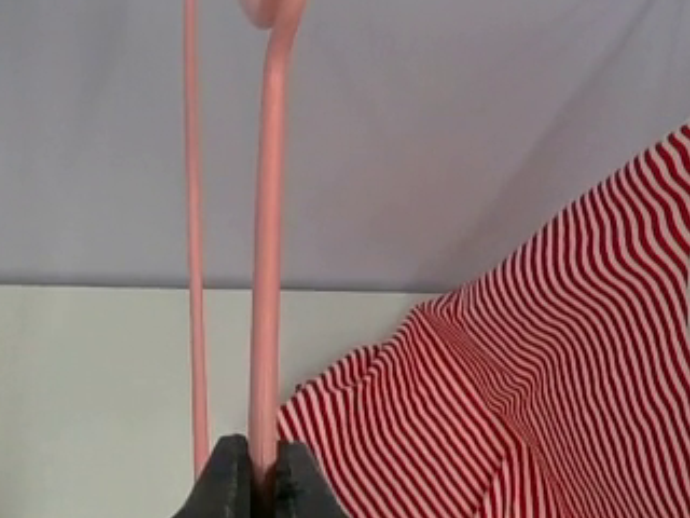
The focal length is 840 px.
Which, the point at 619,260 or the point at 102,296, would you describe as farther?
the point at 102,296

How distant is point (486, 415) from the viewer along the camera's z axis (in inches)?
26.53

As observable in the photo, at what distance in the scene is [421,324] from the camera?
69.6 cm

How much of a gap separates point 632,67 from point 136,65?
0.998ft

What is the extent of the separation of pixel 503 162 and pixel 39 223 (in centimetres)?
33.3

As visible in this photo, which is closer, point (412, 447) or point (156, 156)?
point (156, 156)

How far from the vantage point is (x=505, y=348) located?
625mm

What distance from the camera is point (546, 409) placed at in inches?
23.64

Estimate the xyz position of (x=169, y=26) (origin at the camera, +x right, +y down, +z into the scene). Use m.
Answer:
(-0.096, -0.126, 0.467)

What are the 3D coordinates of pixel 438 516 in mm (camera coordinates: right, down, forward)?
(70, 192, 617)

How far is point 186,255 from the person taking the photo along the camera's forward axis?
653mm

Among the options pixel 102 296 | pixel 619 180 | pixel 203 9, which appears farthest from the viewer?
pixel 102 296

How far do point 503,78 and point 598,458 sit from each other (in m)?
0.249

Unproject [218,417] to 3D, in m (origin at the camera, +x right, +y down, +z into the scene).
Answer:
(-0.096, 0.120, 0.626)

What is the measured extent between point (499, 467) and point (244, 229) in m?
0.268

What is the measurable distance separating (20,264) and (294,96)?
0.868 ft

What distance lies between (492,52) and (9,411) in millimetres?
409

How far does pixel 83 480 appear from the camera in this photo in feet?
1.879

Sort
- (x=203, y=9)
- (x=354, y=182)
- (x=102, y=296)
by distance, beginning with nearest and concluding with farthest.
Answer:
(x=203, y=9)
(x=354, y=182)
(x=102, y=296)

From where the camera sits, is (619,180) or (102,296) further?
(102,296)

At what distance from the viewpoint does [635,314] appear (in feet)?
1.654

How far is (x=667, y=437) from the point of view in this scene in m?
0.485

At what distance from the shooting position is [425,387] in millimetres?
674
